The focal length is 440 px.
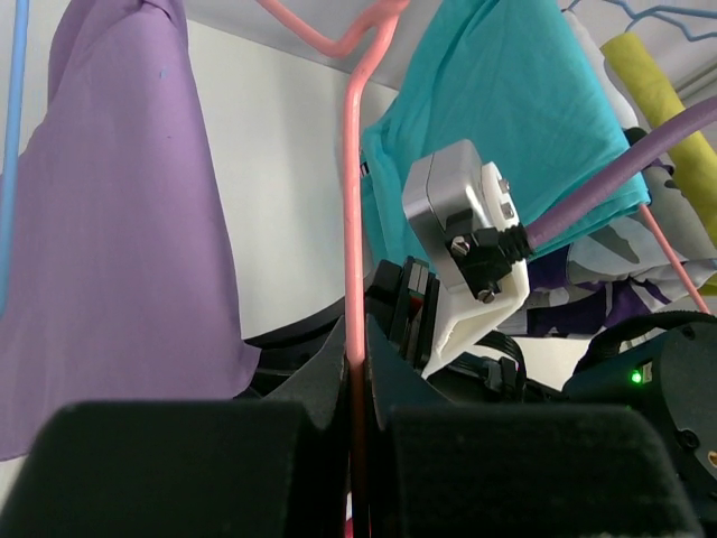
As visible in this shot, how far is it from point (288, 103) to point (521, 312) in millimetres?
385

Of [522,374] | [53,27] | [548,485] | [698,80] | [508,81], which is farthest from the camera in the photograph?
[698,80]

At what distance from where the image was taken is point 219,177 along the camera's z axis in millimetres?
479

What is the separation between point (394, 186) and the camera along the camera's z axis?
474 mm

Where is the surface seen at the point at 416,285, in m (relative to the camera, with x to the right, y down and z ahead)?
(0.023, 0.006, 0.189)

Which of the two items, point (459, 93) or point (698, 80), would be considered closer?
point (459, 93)

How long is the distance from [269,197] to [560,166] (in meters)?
0.31

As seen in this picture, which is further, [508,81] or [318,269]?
[318,269]

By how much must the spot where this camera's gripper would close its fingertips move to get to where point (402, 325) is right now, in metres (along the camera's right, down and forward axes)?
(0.017, 0.003, 0.019)

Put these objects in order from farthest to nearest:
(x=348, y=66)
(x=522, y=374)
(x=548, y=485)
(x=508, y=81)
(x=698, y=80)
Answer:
(x=698, y=80) → (x=348, y=66) → (x=508, y=81) → (x=522, y=374) → (x=548, y=485)

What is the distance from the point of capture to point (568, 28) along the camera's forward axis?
334mm

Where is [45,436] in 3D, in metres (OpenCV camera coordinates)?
(-0.024, 0.012, 0.033)

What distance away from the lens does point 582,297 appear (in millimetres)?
407

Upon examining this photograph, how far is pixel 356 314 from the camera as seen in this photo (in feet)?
0.36

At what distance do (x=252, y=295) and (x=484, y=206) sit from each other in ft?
1.16

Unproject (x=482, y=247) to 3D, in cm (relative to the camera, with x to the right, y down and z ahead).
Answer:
(3.7, -0.8, 13.4)

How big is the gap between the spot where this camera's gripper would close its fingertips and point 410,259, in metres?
0.06

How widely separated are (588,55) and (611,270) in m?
0.20

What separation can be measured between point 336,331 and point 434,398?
5.1cm

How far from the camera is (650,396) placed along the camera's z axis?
13.2 cm

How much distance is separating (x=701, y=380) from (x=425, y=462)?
143 millimetres

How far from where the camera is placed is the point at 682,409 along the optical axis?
0.13m

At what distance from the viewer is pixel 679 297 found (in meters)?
0.36

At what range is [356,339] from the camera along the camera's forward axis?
0.11m

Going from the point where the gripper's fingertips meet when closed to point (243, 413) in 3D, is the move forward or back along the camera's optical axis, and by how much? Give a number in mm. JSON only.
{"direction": "back", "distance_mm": 115}

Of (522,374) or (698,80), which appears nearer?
(522,374)

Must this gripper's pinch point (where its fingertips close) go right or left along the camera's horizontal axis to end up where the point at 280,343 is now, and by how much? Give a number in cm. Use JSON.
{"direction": "left", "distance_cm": 3.7}
